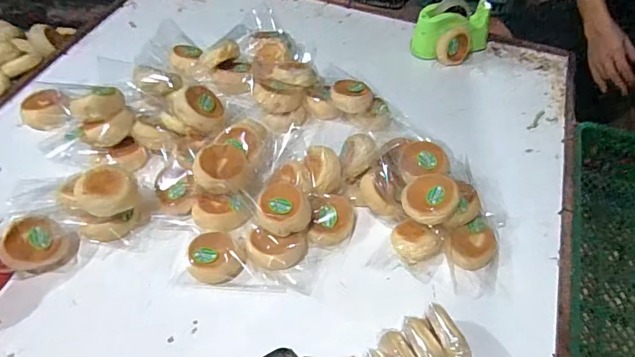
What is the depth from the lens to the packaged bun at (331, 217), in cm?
77.5
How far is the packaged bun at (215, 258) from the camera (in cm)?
72.3
